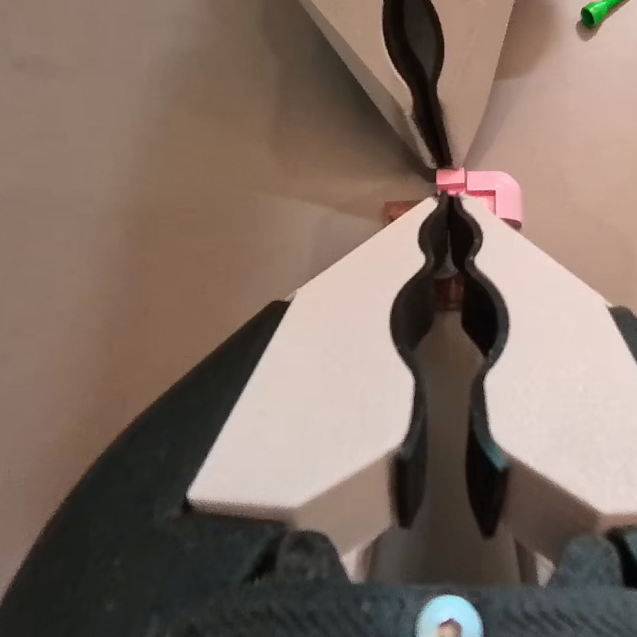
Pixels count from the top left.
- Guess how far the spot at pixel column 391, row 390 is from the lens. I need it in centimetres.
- Depth: 8.0 centimetres.
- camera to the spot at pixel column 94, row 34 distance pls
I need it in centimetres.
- Around 19.7 centimetres.
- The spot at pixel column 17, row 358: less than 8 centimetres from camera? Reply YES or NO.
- NO.
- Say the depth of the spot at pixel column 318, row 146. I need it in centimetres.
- 17.1 centimetres, roughly.
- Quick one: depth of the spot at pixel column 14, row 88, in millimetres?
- 203 millimetres, roughly.
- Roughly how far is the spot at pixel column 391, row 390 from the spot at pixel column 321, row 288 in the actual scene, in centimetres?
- Around 2.8 centimetres, point to point.
